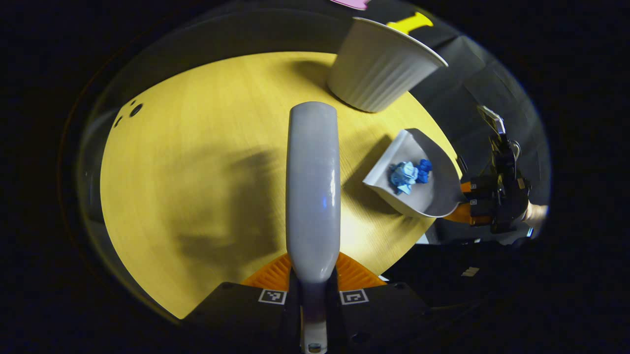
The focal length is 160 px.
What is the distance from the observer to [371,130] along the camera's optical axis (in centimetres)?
25.5

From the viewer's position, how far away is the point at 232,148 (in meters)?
0.197

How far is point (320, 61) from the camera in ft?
1.045

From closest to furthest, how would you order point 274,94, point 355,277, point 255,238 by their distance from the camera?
point 355,277
point 255,238
point 274,94

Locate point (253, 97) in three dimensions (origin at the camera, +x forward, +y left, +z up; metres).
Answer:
(0.235, 0.112, 0.172)

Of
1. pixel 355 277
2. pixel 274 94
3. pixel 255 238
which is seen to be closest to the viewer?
pixel 355 277

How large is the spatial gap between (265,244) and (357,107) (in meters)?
0.299

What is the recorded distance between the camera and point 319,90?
26.9 centimetres

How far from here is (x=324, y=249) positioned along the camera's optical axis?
0.093 m

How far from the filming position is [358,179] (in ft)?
0.732

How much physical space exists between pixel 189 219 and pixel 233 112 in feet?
0.657

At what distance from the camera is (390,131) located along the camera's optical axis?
26.6 centimetres

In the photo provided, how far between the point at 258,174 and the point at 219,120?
0.132 metres

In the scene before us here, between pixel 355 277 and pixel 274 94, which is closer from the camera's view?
pixel 355 277

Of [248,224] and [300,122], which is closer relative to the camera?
[300,122]

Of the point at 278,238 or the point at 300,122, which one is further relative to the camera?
the point at 278,238

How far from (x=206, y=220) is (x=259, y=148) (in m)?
0.134

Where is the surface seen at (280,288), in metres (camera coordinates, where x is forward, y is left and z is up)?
(0.075, 0.022, -0.077)

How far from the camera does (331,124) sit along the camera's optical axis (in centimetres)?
11.3

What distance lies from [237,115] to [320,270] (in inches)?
10.25

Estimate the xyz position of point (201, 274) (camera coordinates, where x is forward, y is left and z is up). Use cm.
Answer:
(13.7, 15.9, -15.1)

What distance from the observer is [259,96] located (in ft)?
0.781

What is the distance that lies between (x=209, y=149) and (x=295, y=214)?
185 mm
